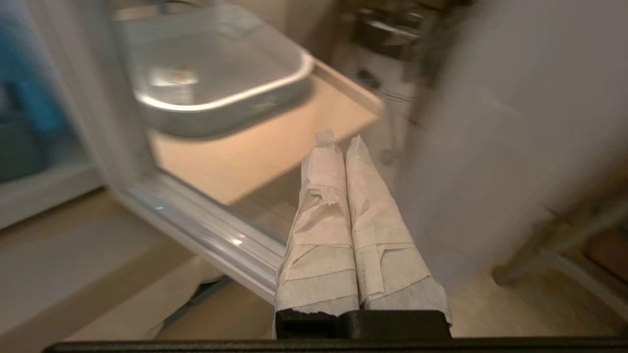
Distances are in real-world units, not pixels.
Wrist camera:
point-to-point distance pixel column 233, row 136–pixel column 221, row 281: 45.2 centimeters
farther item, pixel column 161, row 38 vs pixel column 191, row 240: Pixel column 161, row 38
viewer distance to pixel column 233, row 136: 54.2 centimeters
